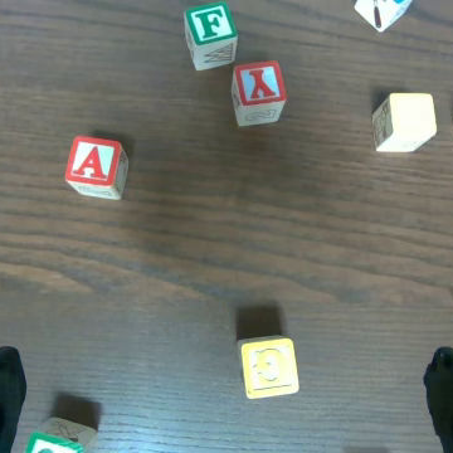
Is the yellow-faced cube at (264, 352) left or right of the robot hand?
Right
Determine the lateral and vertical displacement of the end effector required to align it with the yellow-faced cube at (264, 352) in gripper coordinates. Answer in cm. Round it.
Right: 2 centimetres, then down: 9 centimetres
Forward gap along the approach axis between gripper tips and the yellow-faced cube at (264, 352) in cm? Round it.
11 centimetres
